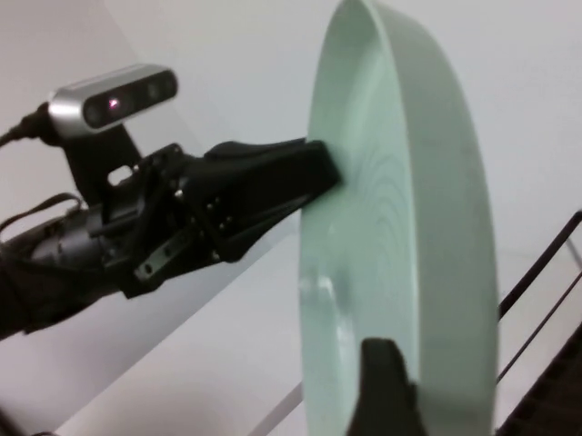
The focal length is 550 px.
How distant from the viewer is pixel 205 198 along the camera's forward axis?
0.277m

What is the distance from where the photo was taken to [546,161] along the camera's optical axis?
63.8 cm

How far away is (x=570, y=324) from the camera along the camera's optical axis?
0.614m

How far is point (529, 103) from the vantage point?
0.601 m

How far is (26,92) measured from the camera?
1132 mm

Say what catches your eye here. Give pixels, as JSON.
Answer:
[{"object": "plate", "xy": [400, 227]}]

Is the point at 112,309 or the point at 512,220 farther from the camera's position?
the point at 112,309

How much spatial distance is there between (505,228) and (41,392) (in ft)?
3.551

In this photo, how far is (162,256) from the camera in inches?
11.15

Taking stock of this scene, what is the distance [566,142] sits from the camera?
0.602 metres

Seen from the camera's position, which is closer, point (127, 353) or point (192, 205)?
point (192, 205)

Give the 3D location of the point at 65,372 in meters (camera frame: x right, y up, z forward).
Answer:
(-0.524, -0.335, 1.301)

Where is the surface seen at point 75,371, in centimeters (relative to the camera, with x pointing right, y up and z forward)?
(-50.4, -33.5, 130.9)

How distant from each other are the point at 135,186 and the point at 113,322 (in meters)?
1.126

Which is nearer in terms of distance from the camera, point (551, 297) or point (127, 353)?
point (551, 297)

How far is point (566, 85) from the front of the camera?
55.7cm

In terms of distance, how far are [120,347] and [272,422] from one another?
0.668m

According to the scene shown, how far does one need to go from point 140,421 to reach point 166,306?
1.294ft
